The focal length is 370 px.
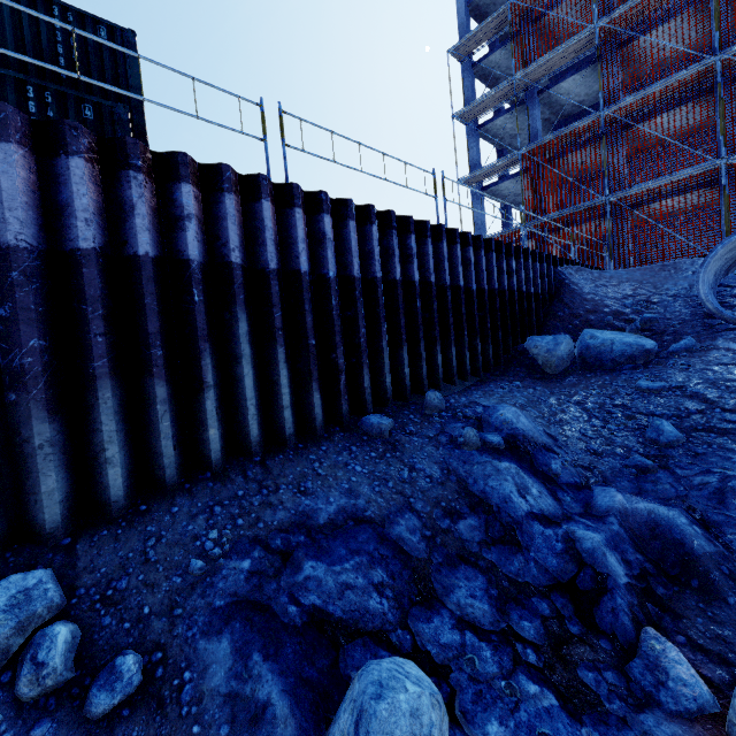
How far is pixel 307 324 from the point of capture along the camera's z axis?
17.4 ft

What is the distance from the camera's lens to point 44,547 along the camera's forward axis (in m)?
3.33

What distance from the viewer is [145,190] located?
13.1 feet

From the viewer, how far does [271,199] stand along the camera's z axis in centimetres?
506

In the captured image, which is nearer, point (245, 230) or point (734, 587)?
point (734, 587)

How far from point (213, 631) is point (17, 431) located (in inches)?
97.6

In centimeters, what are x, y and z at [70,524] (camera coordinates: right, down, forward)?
(-284, 150, 351)

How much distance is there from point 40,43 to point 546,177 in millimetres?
20421

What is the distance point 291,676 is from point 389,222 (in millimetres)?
6260

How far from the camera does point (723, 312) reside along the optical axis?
26.3ft

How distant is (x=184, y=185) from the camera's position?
4.23 metres

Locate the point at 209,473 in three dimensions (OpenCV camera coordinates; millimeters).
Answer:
(-1861, 1239, 4332)

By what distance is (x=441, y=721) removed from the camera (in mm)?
2109

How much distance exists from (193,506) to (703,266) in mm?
10864

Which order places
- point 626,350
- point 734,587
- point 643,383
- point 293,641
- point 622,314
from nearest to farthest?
1. point 293,641
2. point 734,587
3. point 643,383
4. point 626,350
5. point 622,314

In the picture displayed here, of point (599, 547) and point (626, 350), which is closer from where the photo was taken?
point (599, 547)

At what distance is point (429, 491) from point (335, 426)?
5.89 ft

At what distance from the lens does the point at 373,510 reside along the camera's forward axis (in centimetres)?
423

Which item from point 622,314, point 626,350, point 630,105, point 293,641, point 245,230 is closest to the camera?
point 293,641

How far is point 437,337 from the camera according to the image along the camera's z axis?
24.0ft

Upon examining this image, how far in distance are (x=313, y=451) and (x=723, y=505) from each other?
4927mm

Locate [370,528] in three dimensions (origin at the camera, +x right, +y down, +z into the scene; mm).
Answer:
(31, 1749, 4012)
